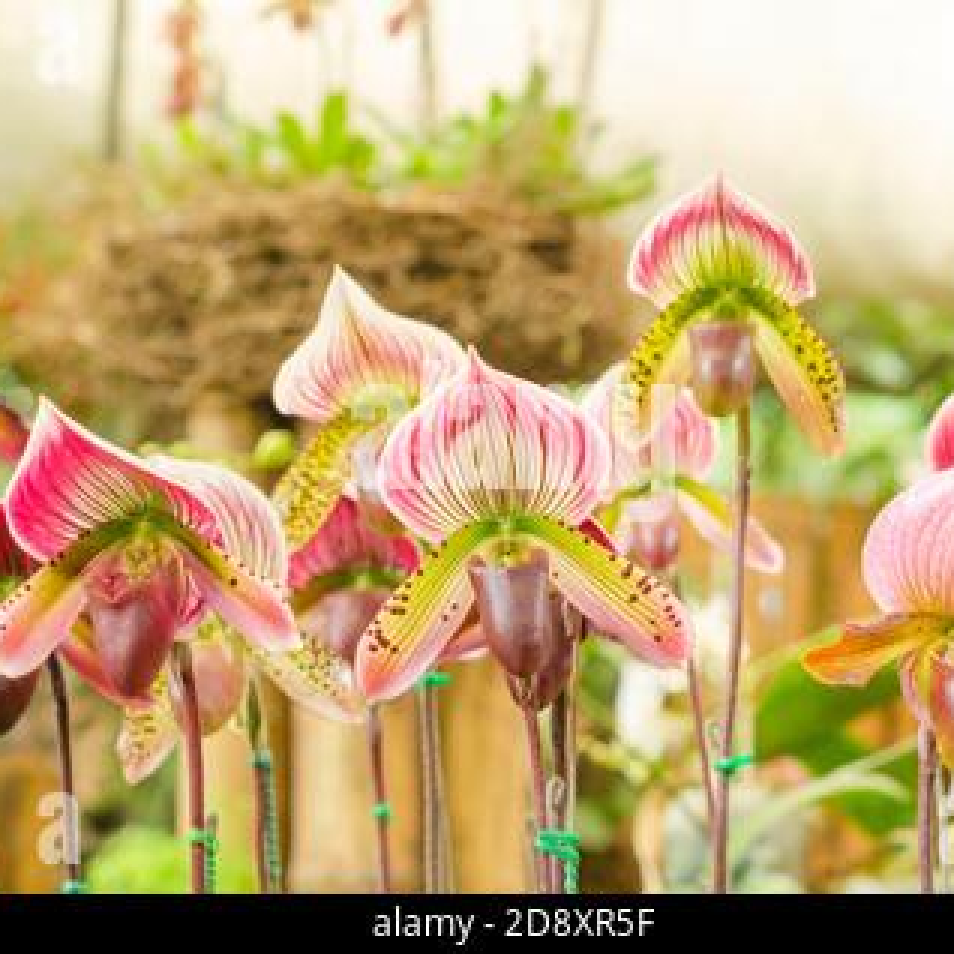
Operator: From the camera's point of view, which is nearer: pixel x=358, y=250 or the paphiopedilum orchid flower at x=502, y=517?
Robot: paphiopedilum orchid flower at x=502, y=517
Operator: Does pixel x=352, y=49 lie farther from the camera than the orchid flower stem at x=736, y=643?
Robot: Yes
Operator: Depth estimate for the hanging moss basket at x=274, y=286, please. (in cm) Number only.
Robot: 128.2
